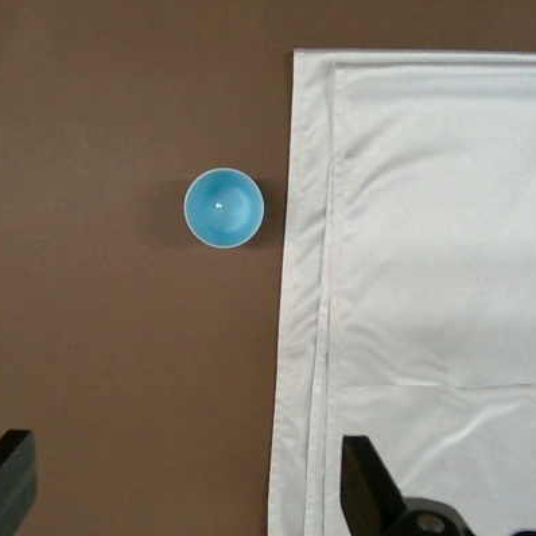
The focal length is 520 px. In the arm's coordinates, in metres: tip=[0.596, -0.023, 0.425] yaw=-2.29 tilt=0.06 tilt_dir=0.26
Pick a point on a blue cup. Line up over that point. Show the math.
Blue cup: pixel (222, 205)
Going straight down, the gripper lands at: (232, 295)
Error right in the picture ≈ -0.008 m
Error up in the picture ≈ 0.102 m
Picture right, in the arm's axes = (cos(yaw), sin(yaw)) = (cos(-2.29), sin(-2.29)) = (-0.659, -0.752)
Picture up, in the arm's axes = (-sin(yaw), cos(yaw)) = (0.752, -0.659)
Move = error right · picture right + error up · picture up = -0.008 · (-0.659, -0.752) + 0.102 · (0.752, -0.659) = (0.082, -0.061) m
New position = tip + move = (0.596, -0.023) + (0.082, -0.061) = (0.678, -0.084) m
Length of the move = √(0.082² + (-0.061)²) = 0.102 m
Lined up to begin with (within 0.02 m)? 0.102 ≥ 0.02, so no
